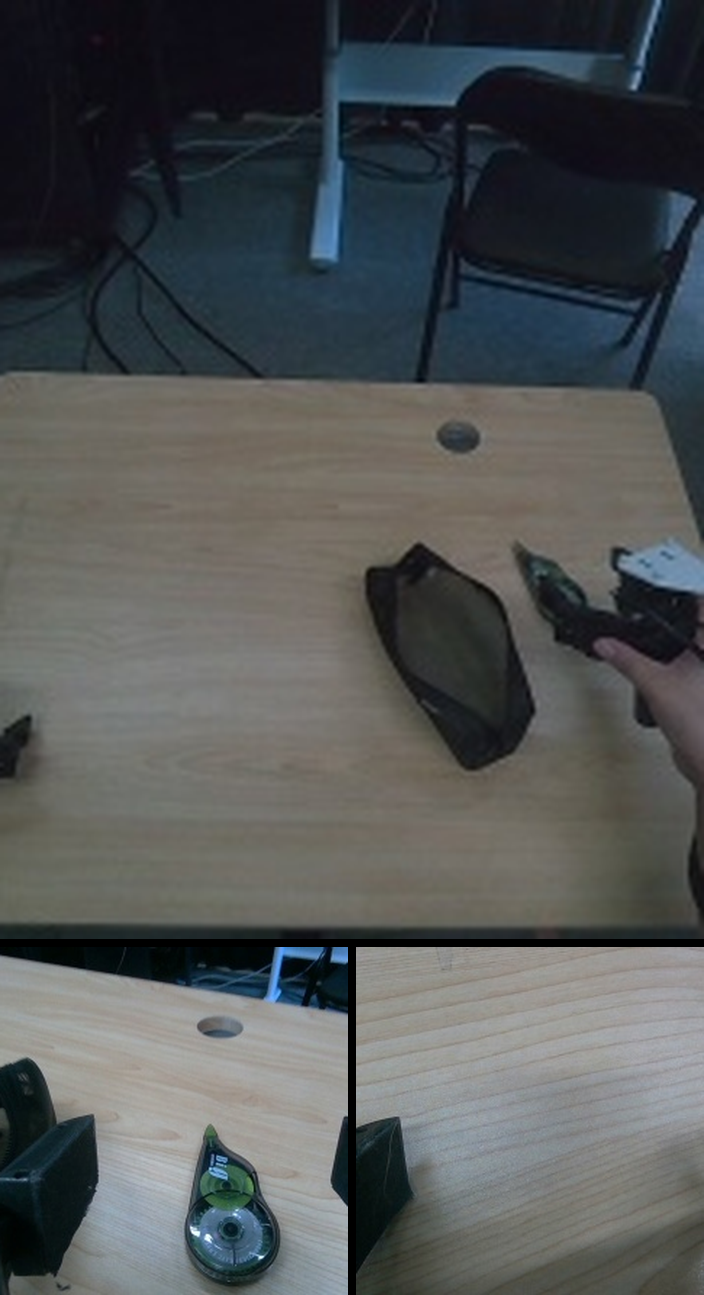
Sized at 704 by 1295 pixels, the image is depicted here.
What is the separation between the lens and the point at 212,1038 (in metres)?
0.322

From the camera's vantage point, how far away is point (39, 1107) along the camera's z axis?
7.08 inches

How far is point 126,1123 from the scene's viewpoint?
239 millimetres

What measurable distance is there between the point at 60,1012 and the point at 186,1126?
9.42 inches

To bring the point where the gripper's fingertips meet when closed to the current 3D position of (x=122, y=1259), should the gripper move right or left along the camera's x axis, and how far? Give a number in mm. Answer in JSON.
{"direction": "left", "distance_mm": 39}

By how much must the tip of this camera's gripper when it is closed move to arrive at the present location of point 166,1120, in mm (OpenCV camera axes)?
(-18, -7, 129)

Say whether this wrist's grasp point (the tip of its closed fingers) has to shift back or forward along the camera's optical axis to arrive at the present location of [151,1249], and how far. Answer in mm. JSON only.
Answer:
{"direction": "forward", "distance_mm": 59}

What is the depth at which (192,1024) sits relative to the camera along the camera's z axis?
34.7 centimetres

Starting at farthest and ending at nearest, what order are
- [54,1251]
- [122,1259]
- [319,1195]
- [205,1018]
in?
[205,1018] > [319,1195] > [122,1259] > [54,1251]

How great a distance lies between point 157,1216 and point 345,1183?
4.64 inches

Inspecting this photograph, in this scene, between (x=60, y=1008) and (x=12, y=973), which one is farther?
(x=12, y=973)

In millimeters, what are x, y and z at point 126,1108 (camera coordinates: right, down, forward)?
(-37, -10, 251)

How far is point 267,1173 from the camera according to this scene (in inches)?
7.97

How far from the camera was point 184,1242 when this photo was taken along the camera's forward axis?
0.566 ft

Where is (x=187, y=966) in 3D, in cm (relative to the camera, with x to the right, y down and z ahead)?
(7.3, -81.4, 165.4)

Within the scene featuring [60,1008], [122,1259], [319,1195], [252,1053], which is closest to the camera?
[122,1259]

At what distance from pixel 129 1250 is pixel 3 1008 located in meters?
0.351

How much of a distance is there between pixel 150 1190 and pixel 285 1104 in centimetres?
12.9

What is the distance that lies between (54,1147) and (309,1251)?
5.90 inches

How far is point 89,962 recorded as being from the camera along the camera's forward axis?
1.352 meters

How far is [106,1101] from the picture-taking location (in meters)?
0.258

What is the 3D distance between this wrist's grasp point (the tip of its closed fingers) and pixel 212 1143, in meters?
0.095

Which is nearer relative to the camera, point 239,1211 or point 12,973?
point 239,1211

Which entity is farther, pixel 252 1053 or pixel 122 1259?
pixel 252 1053

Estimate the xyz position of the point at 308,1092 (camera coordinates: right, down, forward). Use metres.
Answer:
(0.112, -0.024, 0.259)

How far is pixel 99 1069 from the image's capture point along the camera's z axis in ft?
0.952
